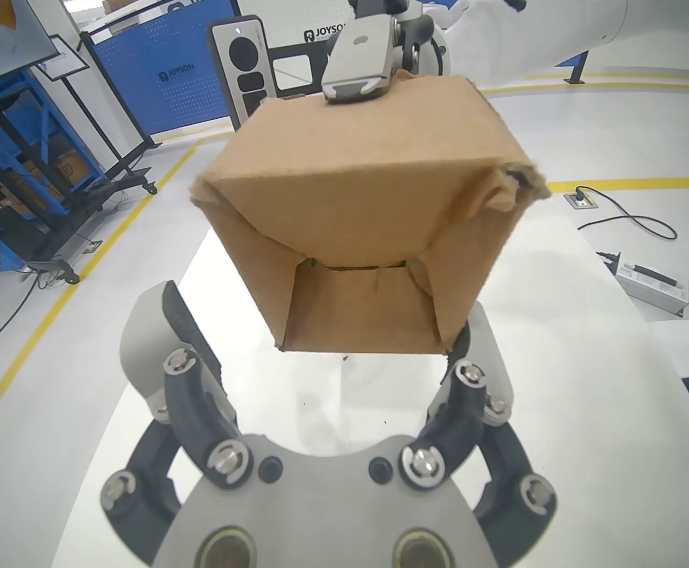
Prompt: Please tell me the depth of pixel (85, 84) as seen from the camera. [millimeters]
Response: 2087mm

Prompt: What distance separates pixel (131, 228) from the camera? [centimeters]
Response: 176.2cm

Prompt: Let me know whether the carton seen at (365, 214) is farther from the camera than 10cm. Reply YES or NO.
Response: NO

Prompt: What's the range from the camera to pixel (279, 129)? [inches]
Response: 2.6in

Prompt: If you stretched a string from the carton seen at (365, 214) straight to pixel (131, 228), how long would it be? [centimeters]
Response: 224.1cm

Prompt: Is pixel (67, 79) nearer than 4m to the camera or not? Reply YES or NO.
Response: YES

